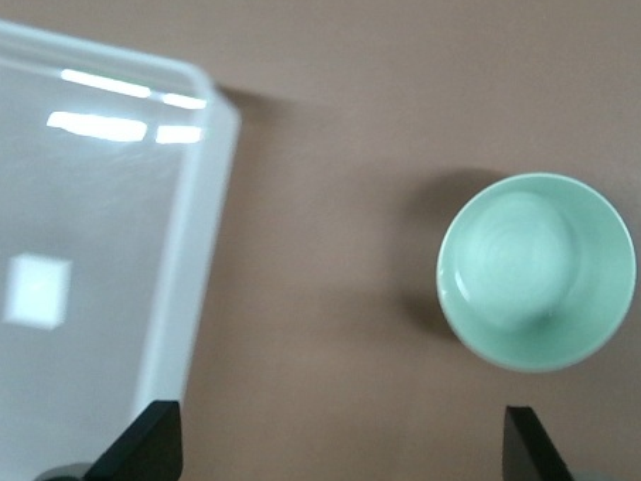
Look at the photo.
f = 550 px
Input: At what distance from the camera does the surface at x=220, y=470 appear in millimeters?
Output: 396 mm
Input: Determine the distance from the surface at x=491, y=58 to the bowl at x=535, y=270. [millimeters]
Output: 144 mm
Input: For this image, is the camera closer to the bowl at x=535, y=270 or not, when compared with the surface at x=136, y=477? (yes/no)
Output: no
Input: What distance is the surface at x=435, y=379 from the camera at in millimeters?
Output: 376 mm
